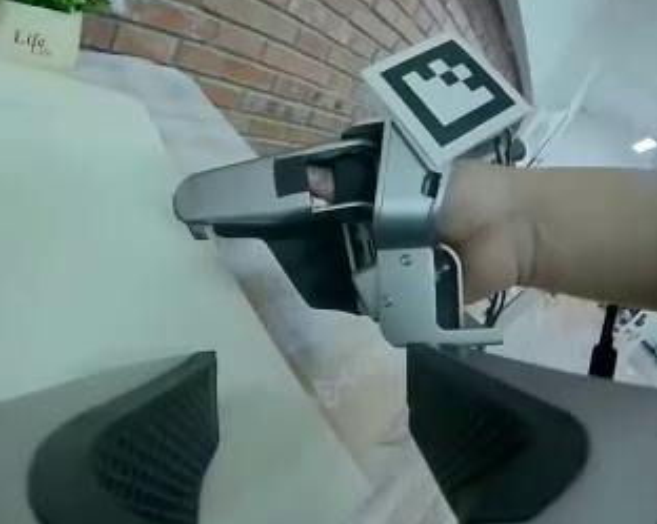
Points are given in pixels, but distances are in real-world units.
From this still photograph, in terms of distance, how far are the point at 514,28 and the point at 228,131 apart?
4.465 ft

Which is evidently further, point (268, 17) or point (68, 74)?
point (268, 17)

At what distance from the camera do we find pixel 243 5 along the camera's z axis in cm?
45.3

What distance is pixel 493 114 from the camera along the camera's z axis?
12.6 centimetres

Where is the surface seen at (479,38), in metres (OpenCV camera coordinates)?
(0.659, -0.909, 1.072)

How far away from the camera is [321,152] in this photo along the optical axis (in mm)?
153

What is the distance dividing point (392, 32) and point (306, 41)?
317 millimetres

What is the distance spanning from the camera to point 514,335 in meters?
2.263

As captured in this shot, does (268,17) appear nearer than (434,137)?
No

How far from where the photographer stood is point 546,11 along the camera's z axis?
0.981 meters

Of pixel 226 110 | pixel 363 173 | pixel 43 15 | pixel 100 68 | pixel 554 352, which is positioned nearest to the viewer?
pixel 363 173

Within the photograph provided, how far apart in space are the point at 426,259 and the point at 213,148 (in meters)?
0.329

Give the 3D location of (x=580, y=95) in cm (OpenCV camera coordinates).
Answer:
(202.1, -120.9, 193.7)

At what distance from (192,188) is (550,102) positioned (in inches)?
113.70

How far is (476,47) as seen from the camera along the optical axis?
1.118 meters

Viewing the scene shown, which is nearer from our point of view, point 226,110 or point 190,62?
point 190,62

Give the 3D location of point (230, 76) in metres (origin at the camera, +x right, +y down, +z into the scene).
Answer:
(-0.201, -0.379, 0.563)

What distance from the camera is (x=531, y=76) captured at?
149.1 cm

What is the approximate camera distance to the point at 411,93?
0.132 m

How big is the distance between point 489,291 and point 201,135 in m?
0.375

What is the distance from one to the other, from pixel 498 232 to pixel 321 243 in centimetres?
10.3

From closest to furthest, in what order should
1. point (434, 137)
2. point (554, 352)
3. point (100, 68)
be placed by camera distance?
point (434, 137) < point (100, 68) < point (554, 352)

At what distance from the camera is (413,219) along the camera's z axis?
0.131 meters
